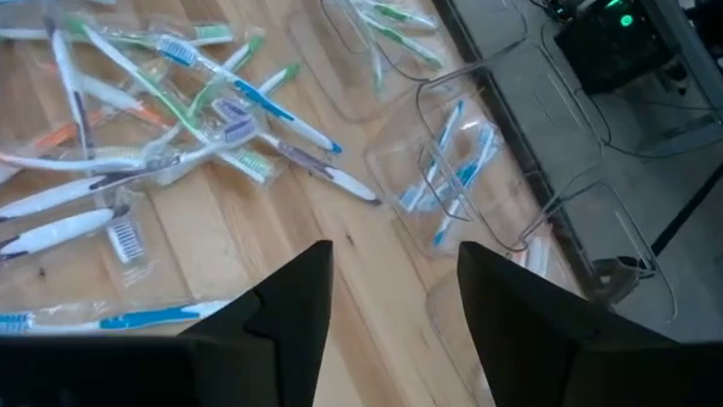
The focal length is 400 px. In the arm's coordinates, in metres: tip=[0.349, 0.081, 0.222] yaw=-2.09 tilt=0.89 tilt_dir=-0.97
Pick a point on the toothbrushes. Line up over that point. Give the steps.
Toothbrushes: at (152, 90)
Going straight down, the gripper lands at: (226, 322)
Gap right in the picture ≈ -0.083 m
Gap up in the picture ≈ 0.172 m
Picture right, in the arm's axes = (cos(yaw), sin(yaw)) = (cos(-2.09), sin(-2.09)) = (-0.496, -0.868)
Picture up, in the arm's axes = (-sin(yaw), cos(yaw)) = (0.868, -0.496)
Move = gap right * picture right + gap up * picture up = -0.083 * (-0.496, -0.868) + 0.172 * (0.868, -0.496) = (0.190, -0.013) m
New position = tip + move = (0.349, 0.081) + (0.190, -0.013) = (0.539, 0.068) m
Distance to move = sqrt(0.190^2 + (-0.013)^2) = 0.190 m
Lined up already (within 0.02 m)? 0.190 >= 0.02, so no
